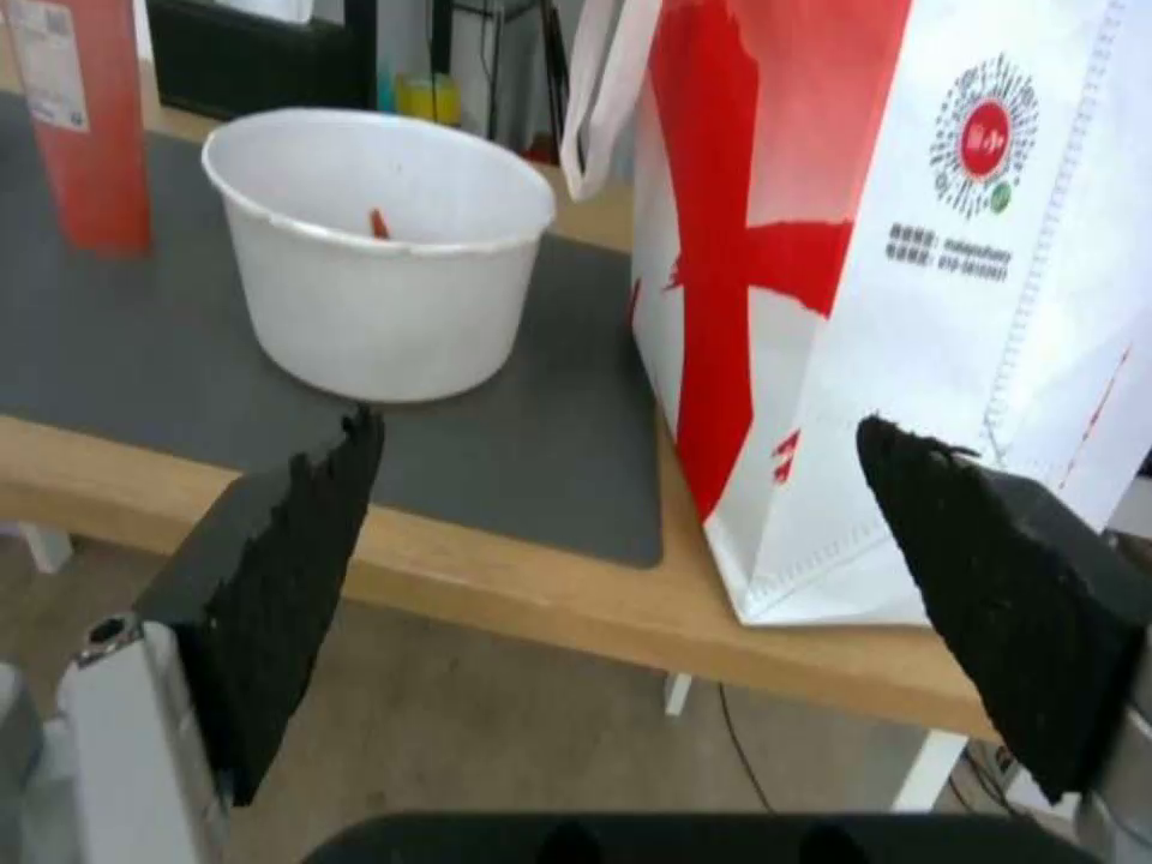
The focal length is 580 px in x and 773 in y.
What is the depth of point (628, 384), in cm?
46.1
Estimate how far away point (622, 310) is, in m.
0.547
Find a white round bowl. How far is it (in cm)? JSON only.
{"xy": [378, 253], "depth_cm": 31.3}
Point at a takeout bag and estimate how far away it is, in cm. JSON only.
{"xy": [888, 264], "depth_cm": 24.3}
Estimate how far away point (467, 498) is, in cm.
34.0
